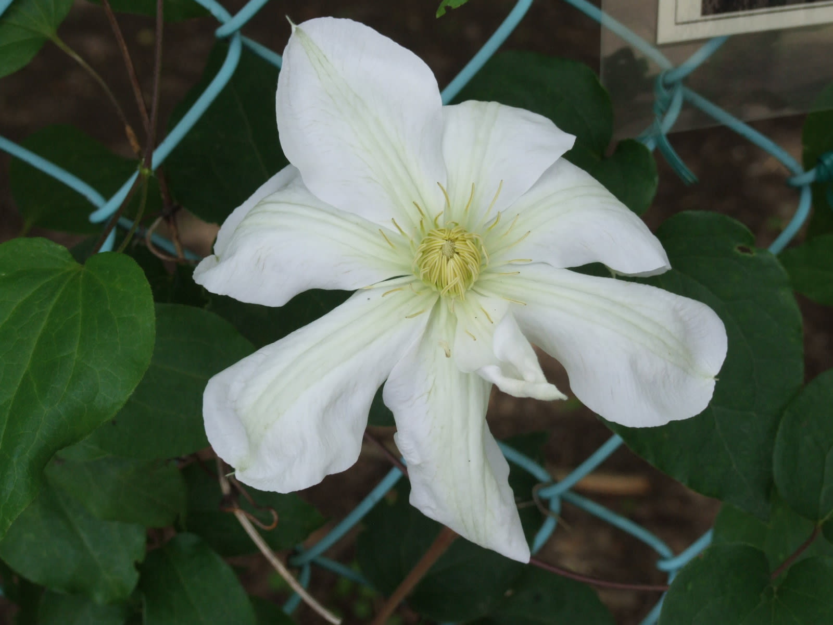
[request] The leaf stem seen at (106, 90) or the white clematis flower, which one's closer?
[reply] The white clematis flower.
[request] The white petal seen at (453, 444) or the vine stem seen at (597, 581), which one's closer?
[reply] The white petal.
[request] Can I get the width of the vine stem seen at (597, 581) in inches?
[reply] 0.1 in.
